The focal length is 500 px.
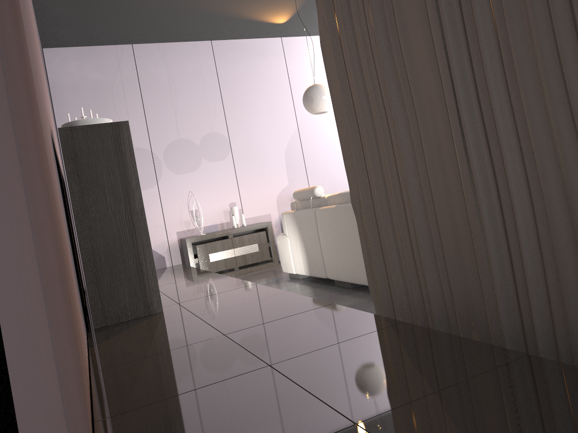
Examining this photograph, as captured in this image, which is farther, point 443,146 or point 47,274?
point 443,146

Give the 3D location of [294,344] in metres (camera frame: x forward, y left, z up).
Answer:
(1.68, -0.02, -0.51)

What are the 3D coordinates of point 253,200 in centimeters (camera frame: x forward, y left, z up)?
(654, 46, -12)

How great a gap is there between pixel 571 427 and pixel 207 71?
241 inches

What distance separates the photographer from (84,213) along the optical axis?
104 inches

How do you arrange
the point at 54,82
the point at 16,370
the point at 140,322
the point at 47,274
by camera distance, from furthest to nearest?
the point at 54,82
the point at 140,322
the point at 47,274
the point at 16,370

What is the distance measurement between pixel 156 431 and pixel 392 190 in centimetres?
115

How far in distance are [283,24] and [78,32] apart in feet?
8.02

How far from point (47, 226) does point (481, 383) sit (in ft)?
3.19

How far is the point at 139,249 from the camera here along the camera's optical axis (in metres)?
2.73

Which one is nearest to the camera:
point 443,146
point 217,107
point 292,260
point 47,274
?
point 47,274

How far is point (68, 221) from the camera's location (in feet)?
10.2

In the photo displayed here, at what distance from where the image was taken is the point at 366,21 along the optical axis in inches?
73.9

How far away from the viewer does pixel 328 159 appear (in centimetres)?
701

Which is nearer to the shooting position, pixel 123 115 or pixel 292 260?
pixel 292 260

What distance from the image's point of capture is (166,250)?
6.06m

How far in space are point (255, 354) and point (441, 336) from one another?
1.95 feet

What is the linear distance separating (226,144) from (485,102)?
17.1 ft

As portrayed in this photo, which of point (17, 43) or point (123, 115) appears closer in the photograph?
point (17, 43)

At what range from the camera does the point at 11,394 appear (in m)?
0.44

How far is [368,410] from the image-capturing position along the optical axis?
3.55 feet

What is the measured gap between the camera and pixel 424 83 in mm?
1645

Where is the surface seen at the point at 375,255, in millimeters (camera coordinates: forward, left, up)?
(2074, -359, -263)
